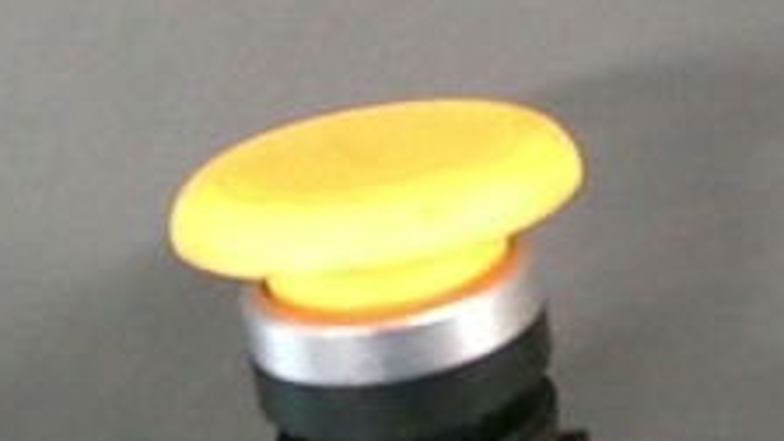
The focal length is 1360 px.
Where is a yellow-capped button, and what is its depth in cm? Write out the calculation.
Pixel: (383, 211)
Endpoints: (177, 251), (578, 171)
Apparent size = √((578 − 177)² + (251 − 171)²) = 409 px
True size ≈ 3.9 cm
Distance from the camera = focal length × true size / apparent size = 1360 × 3.9 / 409 = 13.0 cm
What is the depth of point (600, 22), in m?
0.194
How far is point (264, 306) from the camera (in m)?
0.126
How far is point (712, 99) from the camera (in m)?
0.196
